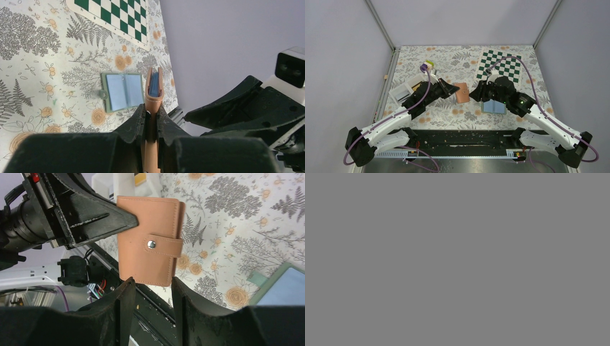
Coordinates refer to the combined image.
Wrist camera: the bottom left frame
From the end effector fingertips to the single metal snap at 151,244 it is 4.9 centimeters.
